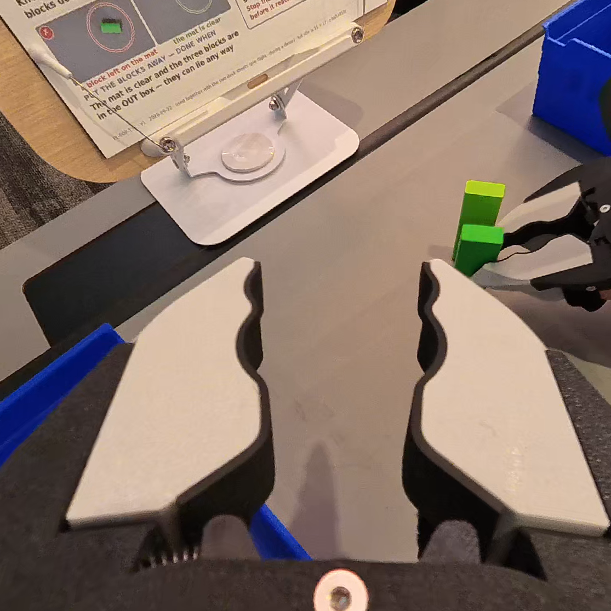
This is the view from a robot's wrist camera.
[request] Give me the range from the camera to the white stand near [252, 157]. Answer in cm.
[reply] 50.5 centimeters
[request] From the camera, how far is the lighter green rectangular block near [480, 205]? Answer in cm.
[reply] 33.7 centimeters
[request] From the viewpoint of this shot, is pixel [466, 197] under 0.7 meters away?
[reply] yes
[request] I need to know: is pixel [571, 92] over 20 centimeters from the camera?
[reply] yes
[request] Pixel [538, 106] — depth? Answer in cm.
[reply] 46.4 centimeters
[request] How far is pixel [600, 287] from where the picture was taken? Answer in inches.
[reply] 10.1 inches
